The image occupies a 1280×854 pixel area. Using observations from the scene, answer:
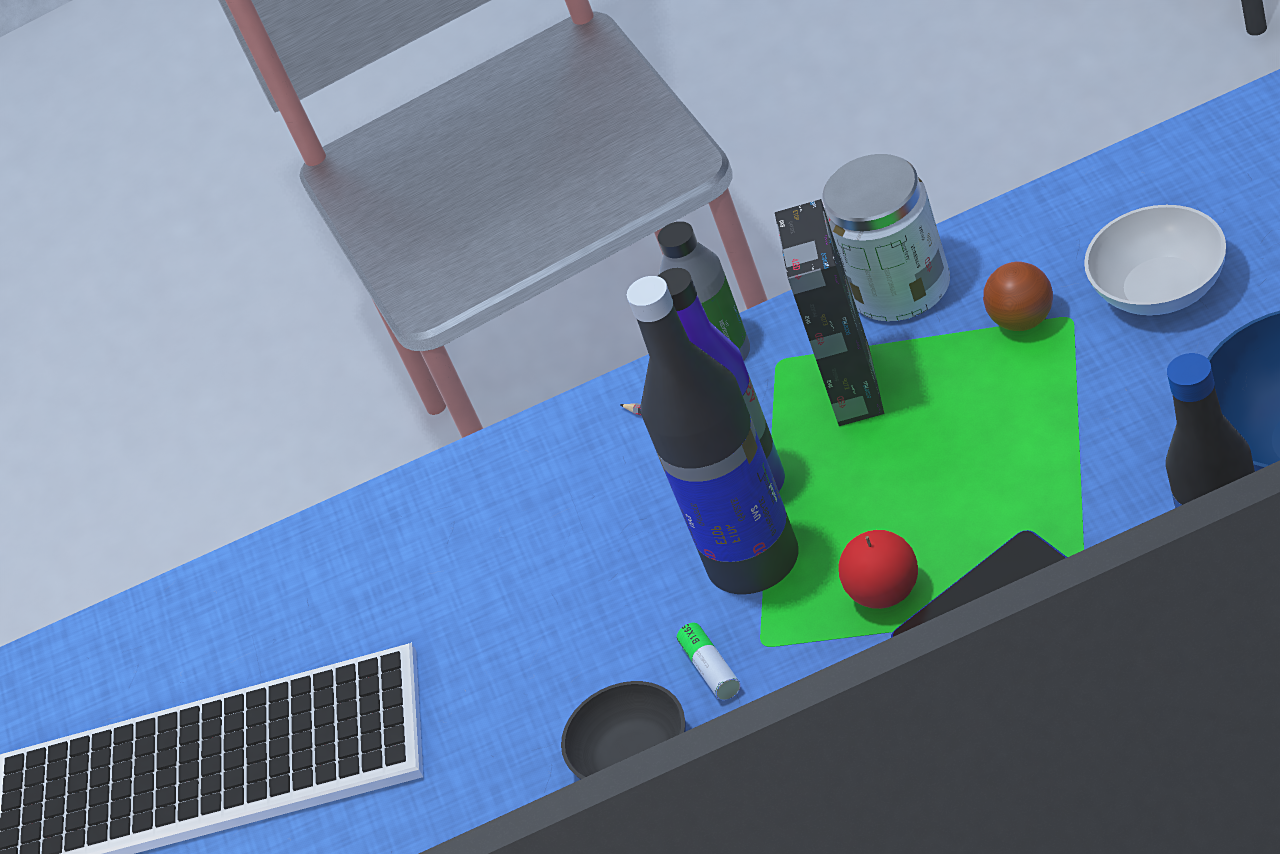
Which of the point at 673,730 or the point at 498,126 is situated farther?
the point at 498,126

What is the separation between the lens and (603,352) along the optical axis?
3.867 metres

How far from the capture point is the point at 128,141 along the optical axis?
4.506 meters

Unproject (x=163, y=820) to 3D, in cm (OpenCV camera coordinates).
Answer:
(-37.1, 30.7, 223.9)

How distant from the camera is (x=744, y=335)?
7.950 ft

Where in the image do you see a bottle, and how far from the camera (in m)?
[710,452], 2.135 m

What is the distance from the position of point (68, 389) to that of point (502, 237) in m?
1.029

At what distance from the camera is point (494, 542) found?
7.765 feet

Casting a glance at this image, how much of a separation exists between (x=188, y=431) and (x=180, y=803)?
1.795m

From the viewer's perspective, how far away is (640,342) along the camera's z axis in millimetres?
3860

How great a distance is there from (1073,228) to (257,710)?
78.9 centimetres

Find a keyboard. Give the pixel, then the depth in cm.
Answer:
(217, 761), 226.5 cm

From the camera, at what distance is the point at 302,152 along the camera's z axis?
11.638ft

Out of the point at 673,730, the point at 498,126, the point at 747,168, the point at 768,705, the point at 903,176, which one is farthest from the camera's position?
the point at 747,168

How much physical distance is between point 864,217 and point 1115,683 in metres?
0.800

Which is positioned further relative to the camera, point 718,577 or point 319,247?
point 319,247

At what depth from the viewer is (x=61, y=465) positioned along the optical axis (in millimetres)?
4025

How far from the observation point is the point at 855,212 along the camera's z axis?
2333mm

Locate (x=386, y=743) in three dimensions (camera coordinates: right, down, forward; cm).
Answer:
(-19.6, 24.5, 222.8)
